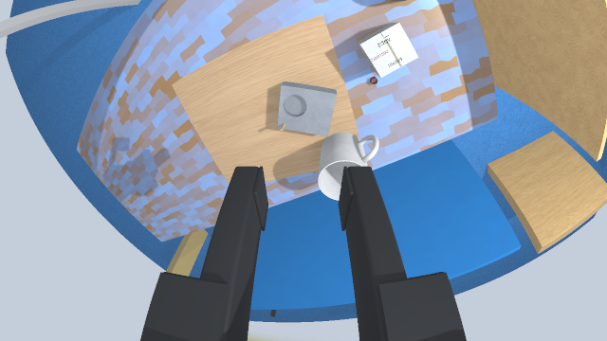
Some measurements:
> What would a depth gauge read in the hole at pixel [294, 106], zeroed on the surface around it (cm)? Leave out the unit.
1
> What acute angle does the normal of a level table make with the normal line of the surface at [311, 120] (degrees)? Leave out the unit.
0
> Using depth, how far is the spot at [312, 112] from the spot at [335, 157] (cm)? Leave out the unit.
9
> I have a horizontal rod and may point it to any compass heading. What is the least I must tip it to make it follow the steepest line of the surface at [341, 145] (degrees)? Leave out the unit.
90
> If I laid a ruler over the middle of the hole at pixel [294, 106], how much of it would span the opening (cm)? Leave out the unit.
4
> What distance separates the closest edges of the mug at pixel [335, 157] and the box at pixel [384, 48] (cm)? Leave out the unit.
11
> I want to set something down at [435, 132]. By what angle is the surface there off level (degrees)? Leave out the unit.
0
